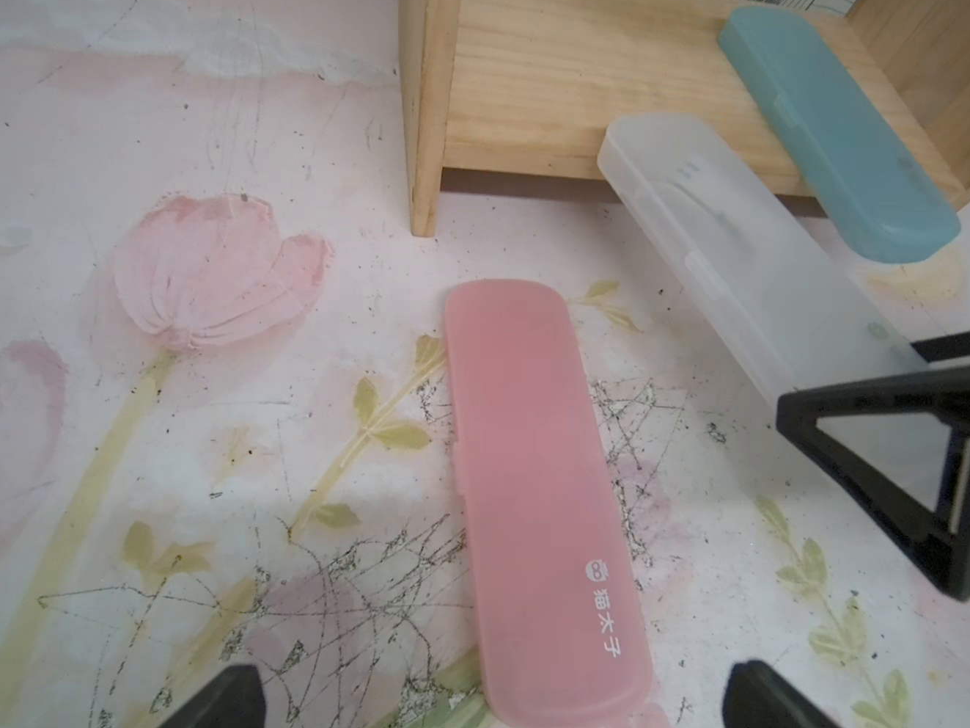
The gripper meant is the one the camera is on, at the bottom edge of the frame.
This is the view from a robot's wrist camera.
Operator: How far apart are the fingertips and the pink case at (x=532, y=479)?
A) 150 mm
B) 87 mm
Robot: A)
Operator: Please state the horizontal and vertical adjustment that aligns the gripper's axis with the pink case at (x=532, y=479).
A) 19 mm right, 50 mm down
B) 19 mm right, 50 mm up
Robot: A)
